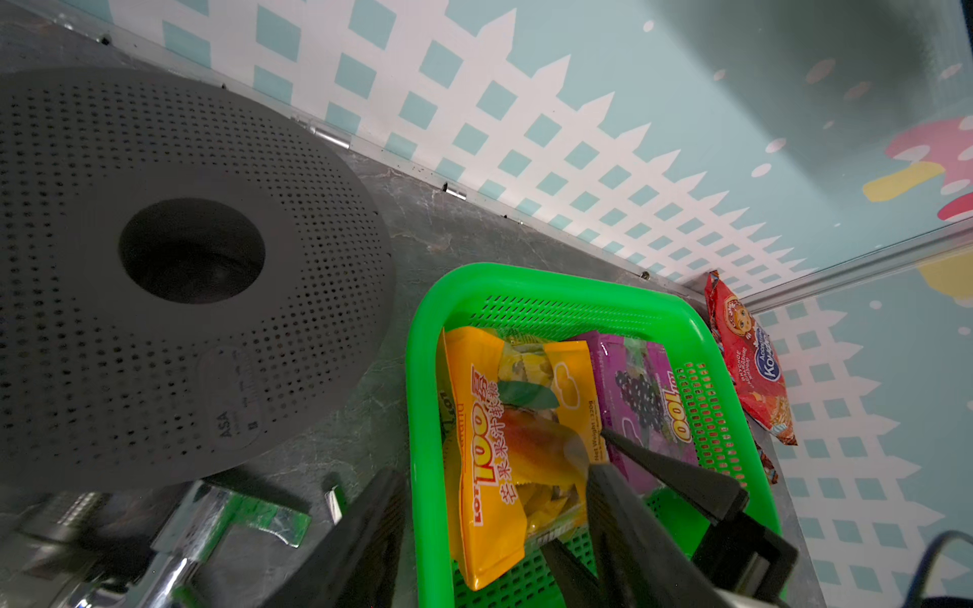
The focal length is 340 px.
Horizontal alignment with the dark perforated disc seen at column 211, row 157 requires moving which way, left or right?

left

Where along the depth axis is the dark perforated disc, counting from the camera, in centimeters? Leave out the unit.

19.0

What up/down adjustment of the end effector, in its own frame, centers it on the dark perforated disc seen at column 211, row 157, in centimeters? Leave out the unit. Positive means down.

-6.7

